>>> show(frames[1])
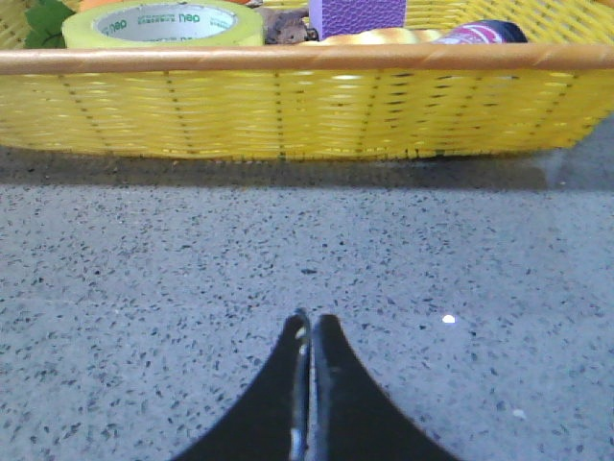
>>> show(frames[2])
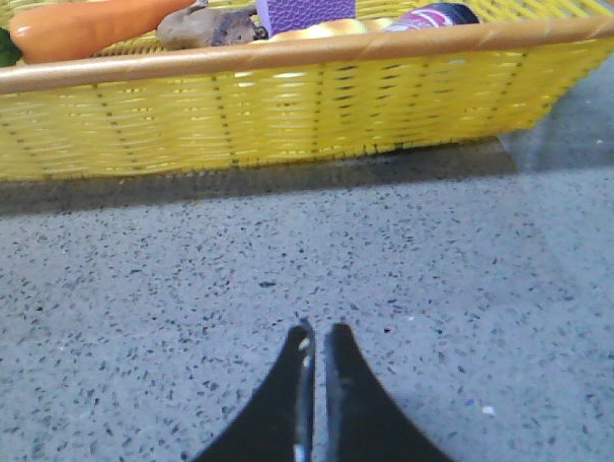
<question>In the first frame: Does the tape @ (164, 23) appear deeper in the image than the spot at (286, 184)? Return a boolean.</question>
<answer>True</answer>
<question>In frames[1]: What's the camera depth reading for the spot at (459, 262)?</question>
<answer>Approx. 7.7 inches.</answer>
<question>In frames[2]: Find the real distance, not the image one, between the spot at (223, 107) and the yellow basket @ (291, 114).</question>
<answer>Approx. 1.1 inches.</answer>
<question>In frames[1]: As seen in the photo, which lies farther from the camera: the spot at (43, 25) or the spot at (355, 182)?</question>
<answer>The spot at (43, 25).</answer>
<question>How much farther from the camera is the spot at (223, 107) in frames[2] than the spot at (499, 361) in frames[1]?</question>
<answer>1.8 inches.</answer>
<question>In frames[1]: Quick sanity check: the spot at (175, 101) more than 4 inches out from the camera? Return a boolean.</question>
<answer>True</answer>
